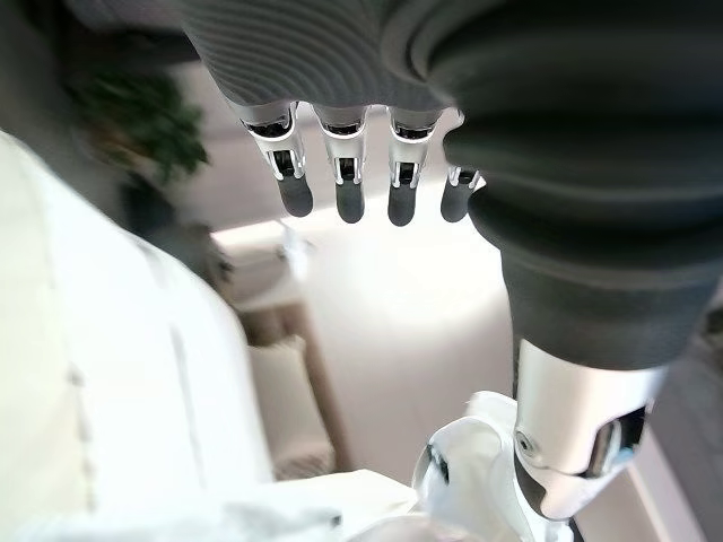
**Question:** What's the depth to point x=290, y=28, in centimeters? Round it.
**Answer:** About 7 centimeters.

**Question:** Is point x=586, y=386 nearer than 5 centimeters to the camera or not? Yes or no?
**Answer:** No.

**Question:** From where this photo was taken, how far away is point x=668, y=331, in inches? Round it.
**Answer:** About 3 inches.

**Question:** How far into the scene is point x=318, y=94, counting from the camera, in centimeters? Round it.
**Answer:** About 9 centimeters.

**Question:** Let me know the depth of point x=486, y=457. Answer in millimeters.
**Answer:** About 280 millimeters.

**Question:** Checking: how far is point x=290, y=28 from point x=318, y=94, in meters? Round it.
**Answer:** About 0.02 meters.

